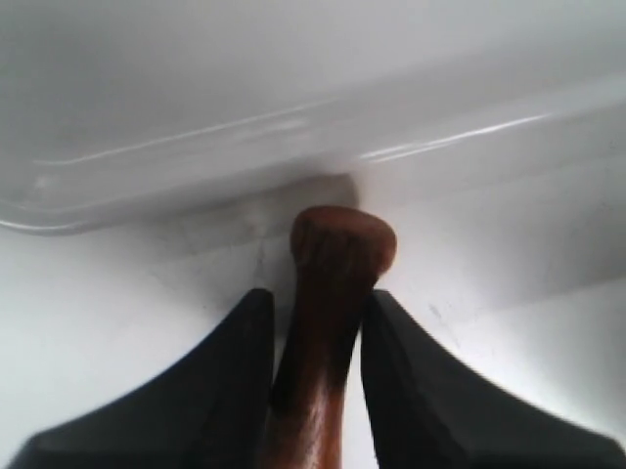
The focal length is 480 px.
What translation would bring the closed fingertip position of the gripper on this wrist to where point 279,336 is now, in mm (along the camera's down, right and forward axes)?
(-1, -10, 11)

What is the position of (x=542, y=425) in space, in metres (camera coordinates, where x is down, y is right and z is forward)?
(0.026, 0.029, 0.061)

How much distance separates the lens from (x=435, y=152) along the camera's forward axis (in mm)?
123

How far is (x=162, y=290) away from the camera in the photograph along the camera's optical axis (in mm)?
128

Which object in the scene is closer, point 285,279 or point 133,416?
point 133,416

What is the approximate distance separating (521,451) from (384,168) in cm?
8.0

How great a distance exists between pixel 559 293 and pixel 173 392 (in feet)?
0.354

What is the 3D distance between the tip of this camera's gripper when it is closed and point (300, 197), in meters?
0.039

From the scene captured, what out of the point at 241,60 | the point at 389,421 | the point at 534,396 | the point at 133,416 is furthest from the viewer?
the point at 534,396

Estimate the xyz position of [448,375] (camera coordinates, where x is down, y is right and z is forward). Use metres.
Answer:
(0.026, 0.022, 0.077)

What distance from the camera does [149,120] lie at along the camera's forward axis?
118 mm

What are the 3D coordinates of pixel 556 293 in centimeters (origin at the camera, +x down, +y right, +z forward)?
(2.2, 6.7, 13.3)

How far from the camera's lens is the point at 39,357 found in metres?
0.131

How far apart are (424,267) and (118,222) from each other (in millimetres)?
81

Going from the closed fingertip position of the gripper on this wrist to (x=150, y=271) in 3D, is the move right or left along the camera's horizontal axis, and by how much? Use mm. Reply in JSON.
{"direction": "left", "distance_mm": 44}

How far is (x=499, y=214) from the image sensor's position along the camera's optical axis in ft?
0.418

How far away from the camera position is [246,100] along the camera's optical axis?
118 millimetres

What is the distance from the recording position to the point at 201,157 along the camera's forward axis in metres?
0.121

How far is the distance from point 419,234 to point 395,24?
0.053 m

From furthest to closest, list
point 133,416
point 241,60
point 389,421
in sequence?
point 241,60, point 389,421, point 133,416

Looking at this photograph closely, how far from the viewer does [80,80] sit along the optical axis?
0.115 m

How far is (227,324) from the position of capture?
0.095 meters

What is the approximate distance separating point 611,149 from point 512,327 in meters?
0.054

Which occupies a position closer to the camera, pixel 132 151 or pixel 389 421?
pixel 389 421

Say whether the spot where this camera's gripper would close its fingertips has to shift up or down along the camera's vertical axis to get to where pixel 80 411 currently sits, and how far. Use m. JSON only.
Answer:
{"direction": "down", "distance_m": 0.021}

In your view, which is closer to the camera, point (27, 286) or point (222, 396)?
point (222, 396)

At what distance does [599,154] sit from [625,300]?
42mm
